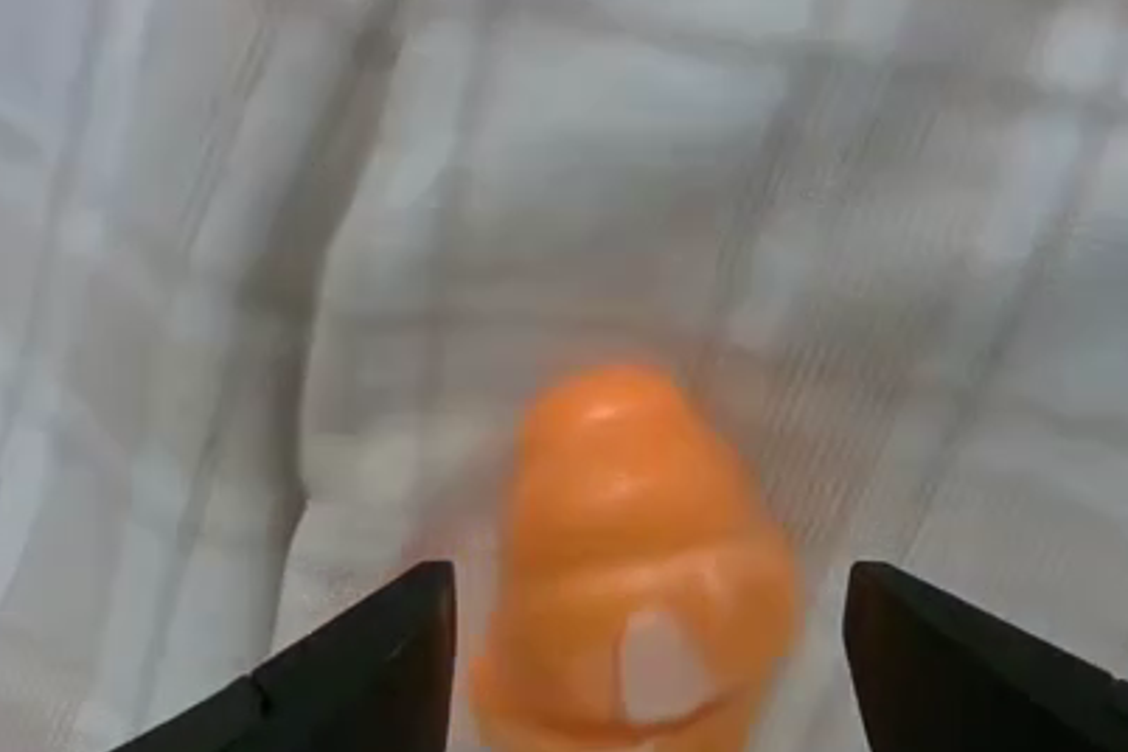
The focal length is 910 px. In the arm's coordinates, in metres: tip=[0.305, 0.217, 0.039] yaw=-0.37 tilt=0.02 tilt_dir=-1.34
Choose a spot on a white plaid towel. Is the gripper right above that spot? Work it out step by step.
White plaid towel: pixel (1031, 251)
Spot straight below the gripper: (670, 610)
Error right in the picture ~ 0.046 m
Error up in the picture ~ 0.039 m
Picture right, in the arm's axes = (cos(yaw), sin(yaw)) = (cos(-0.37), sin(-0.37)) = (0.932, -0.362)
Picture up, in the arm's axes = (-sin(yaw), cos(yaw)) = (0.362, 0.932)
Move = error right * picture right + error up * picture up = 0.046 * (0.932, -0.362) + 0.039 * (0.362, 0.932) = (0.057, 0.020) m
New position = tip + move = (0.305, 0.217) + (0.057, 0.020) = (0.362, 0.237) m
Length of the move = sqrt(0.057**2 + 0.020**2) = 0.060 m
Lined up (within 0.02 m)? 0.060 >= 0.02, so no
